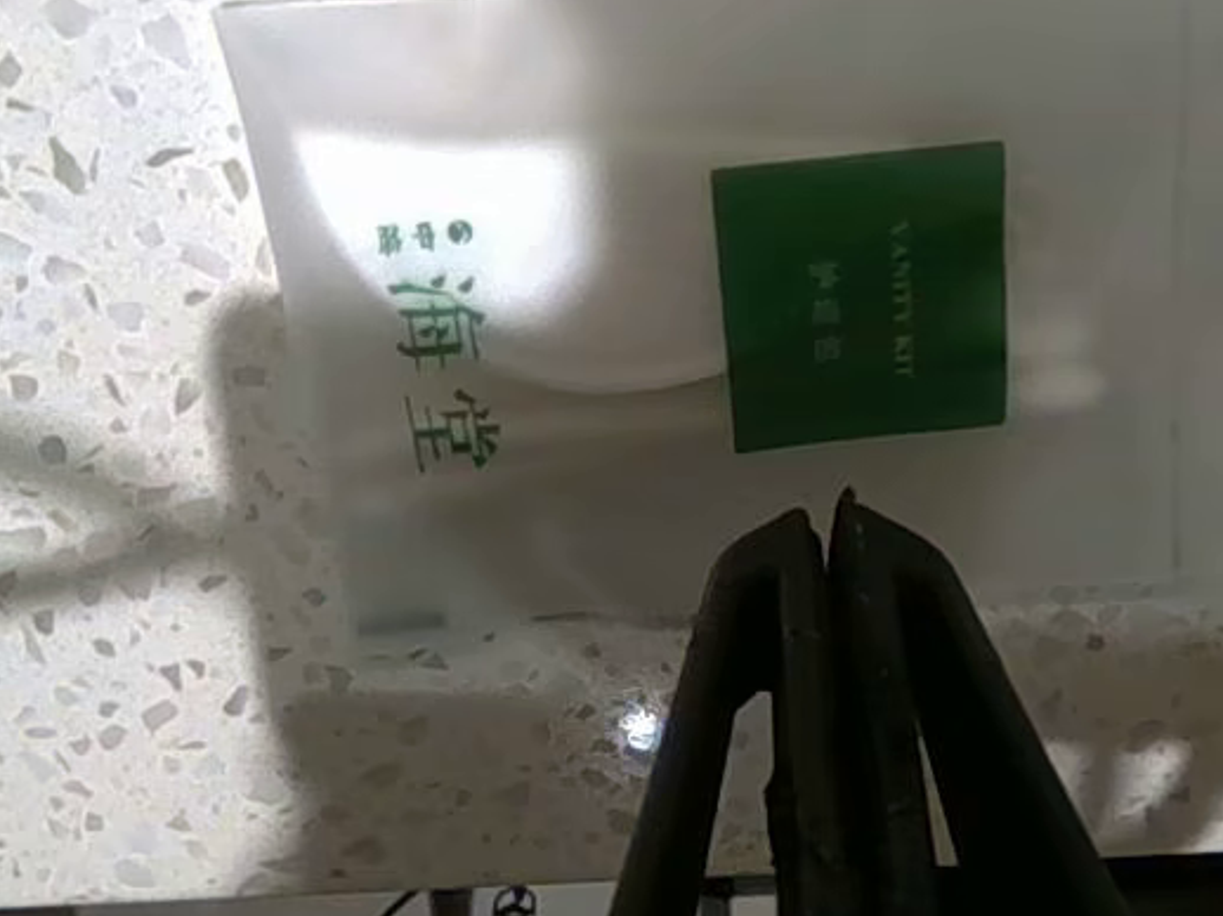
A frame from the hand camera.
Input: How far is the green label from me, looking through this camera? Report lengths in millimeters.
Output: about 153 mm
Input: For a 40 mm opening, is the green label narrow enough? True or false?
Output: true
